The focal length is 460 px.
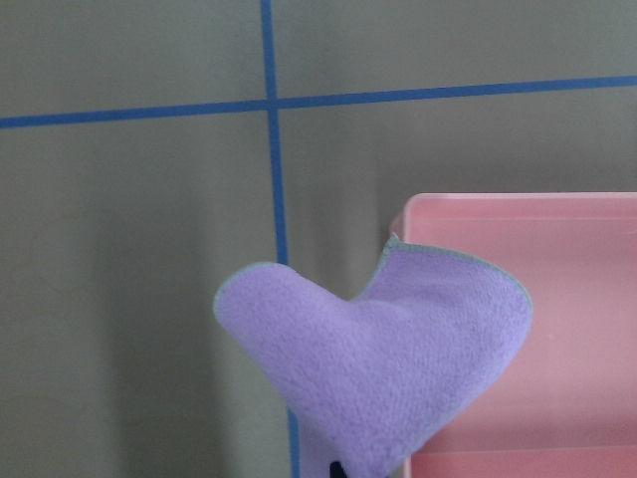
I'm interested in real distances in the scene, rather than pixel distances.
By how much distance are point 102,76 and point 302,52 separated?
0.611 feet

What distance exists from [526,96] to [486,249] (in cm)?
15.5

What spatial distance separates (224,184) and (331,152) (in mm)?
105

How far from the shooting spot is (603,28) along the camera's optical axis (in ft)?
1.486

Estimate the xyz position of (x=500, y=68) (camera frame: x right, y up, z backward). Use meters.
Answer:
(0.175, 0.164, -0.446)

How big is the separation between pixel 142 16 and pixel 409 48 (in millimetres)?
252

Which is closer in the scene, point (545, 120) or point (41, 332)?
point (41, 332)

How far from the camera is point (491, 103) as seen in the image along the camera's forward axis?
1.457ft

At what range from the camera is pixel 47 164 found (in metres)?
0.420

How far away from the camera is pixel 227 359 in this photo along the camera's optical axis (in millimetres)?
426

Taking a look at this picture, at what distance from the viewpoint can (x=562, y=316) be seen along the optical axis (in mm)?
438

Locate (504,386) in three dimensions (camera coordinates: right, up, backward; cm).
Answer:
(17.4, -14.1, -43.4)

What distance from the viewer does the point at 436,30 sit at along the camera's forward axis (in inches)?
17.43

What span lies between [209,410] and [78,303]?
0.509 ft

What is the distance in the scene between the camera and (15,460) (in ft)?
1.362

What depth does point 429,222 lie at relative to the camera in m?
0.436

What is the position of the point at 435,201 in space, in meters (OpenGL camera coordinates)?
(0.089, 0.027, -0.353)

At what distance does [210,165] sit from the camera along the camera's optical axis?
0.428 meters

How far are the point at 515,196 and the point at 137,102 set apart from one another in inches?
13.37
